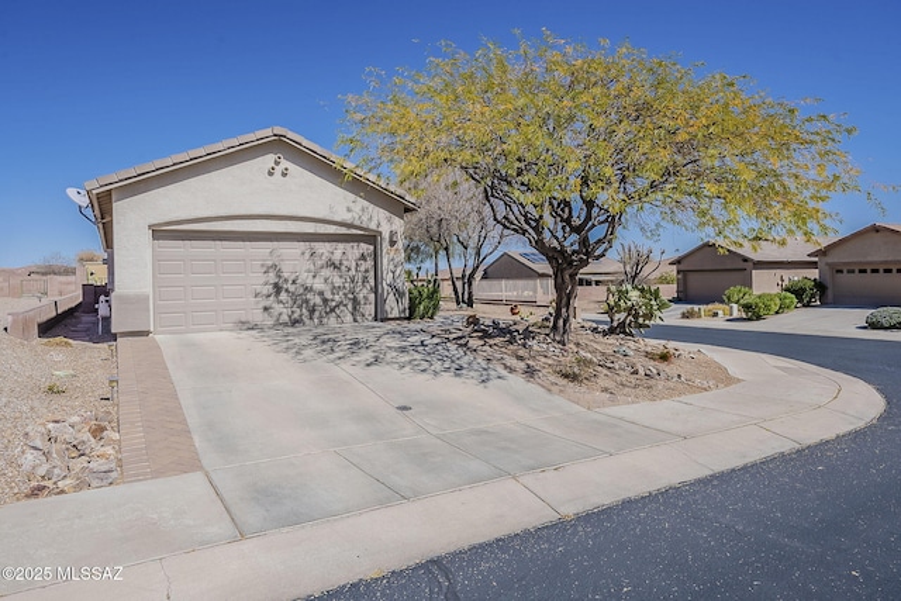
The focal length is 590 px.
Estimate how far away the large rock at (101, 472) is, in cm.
600.4
